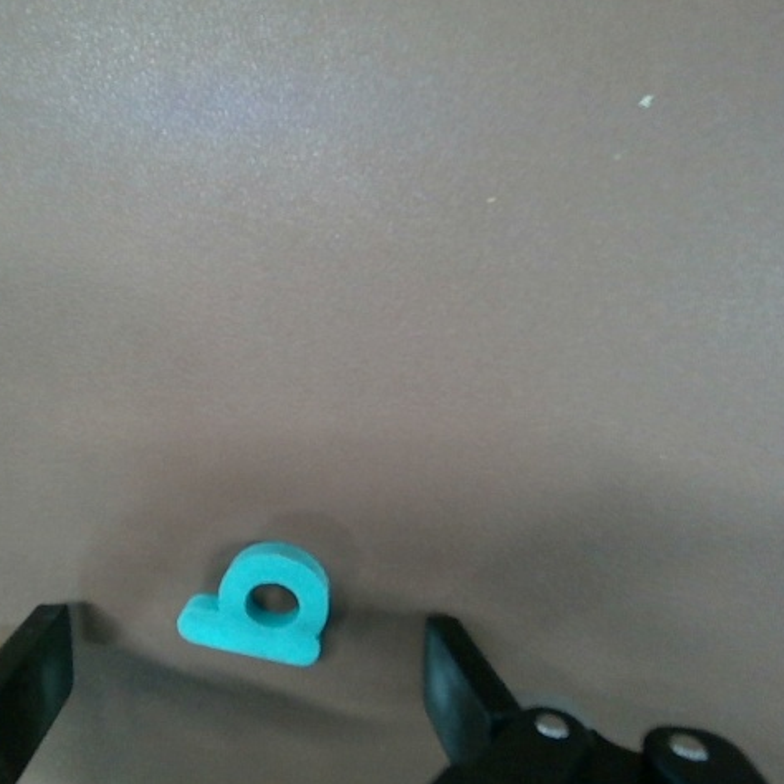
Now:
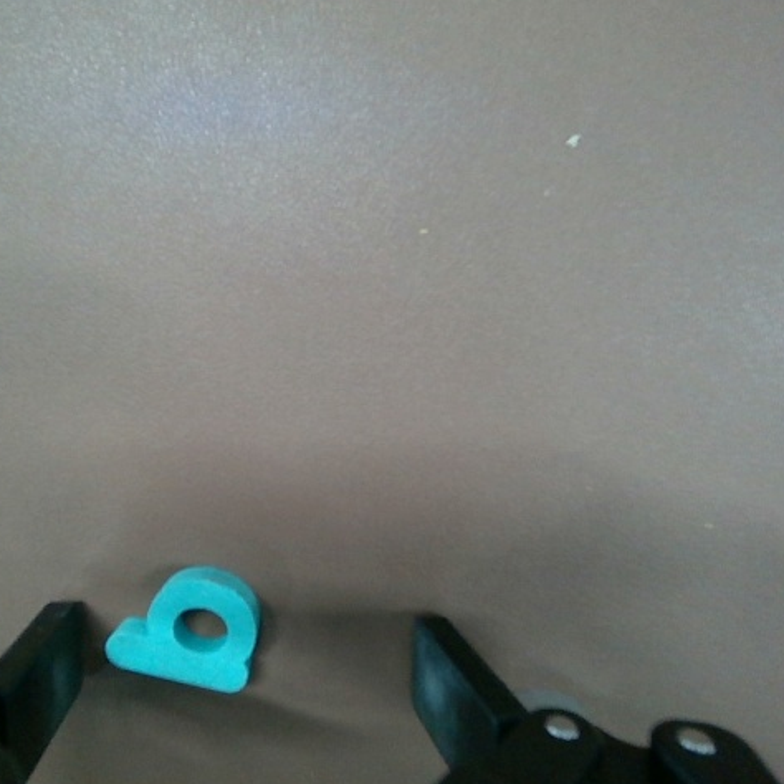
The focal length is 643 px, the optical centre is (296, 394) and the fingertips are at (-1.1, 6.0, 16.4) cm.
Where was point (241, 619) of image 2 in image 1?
[312, 593]
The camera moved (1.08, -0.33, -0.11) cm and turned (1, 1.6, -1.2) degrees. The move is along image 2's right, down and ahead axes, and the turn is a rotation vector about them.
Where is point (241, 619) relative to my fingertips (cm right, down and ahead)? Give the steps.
Match in image 1: (312, 593)
Lens distortion: small
Without the rotation = (312, 593) rotated by (-1, -1.6, 1.2) degrees = (290, 605)
Disparity in x = 290 - 241 = 49 px
Pixels from centre = 290 - 296 = -6 px
Depth = (focal length · move right - pixels from centre · move ahead) / disparity = (643 · 1.08 - (-6) · (-0.11)) / 49 = (694.44 - 0.66) / 49 = 693.78 / 49 = 14.2 cm
Right of the camera = (x - centre x) · depth / focal length = (241 - 296) · 14.2 / 643 = -1.2 cm
Down from the camera = (y - centre y) · depth / focal length = (619 - 394) · 14.2 / 643 = 5.0 cm
Offset = (right, down, depth) - fingertips = (-1.2, 5.0, 14.2) - (-1.1, 6.0, 16.4) = (-0.1, -1.0, -2.2) cm
Between the fingers? maybe
